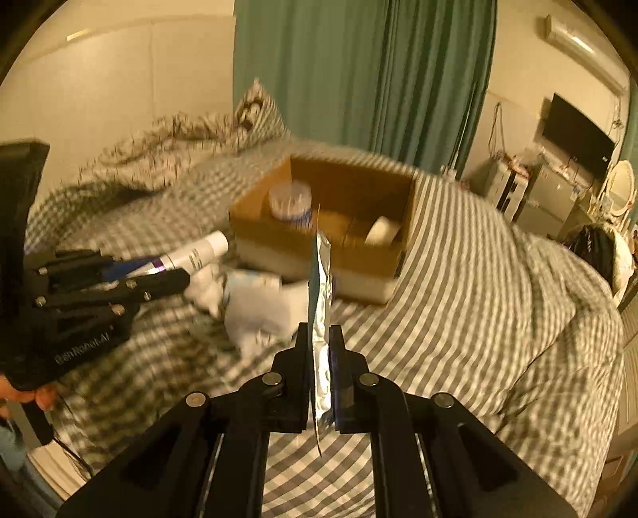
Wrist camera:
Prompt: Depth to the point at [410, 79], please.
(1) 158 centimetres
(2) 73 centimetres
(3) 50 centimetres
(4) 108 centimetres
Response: (1) 158 centimetres

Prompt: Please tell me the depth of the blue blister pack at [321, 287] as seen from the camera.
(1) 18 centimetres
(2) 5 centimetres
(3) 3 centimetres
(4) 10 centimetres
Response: (4) 10 centimetres

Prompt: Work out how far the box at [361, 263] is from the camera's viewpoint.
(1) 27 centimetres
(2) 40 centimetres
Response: (1) 27 centimetres

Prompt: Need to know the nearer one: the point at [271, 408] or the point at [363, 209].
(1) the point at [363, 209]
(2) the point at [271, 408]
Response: (2) the point at [271, 408]

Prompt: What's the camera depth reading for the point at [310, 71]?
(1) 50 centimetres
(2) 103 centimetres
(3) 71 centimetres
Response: (2) 103 centimetres

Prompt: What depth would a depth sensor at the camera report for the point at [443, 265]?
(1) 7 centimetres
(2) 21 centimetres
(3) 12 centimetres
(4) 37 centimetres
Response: (4) 37 centimetres

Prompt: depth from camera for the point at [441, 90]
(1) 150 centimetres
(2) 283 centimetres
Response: (1) 150 centimetres

